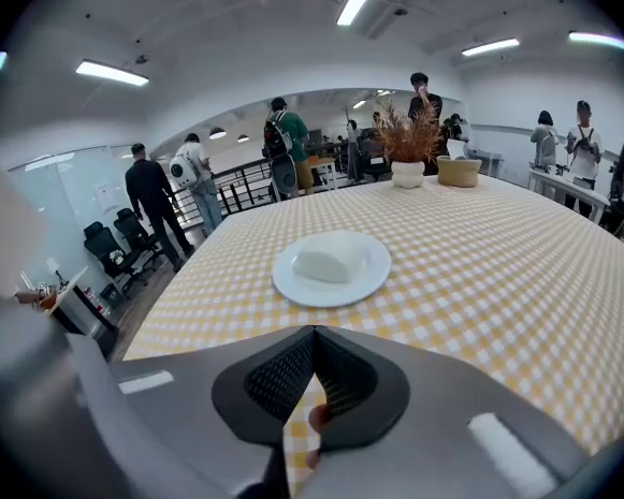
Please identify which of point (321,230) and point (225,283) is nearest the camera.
Point (225,283).
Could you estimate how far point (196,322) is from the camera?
0.171 m.
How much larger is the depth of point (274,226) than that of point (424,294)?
0.233 m.
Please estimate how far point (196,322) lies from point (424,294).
0.267 m.
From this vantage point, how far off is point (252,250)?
0.300 m.
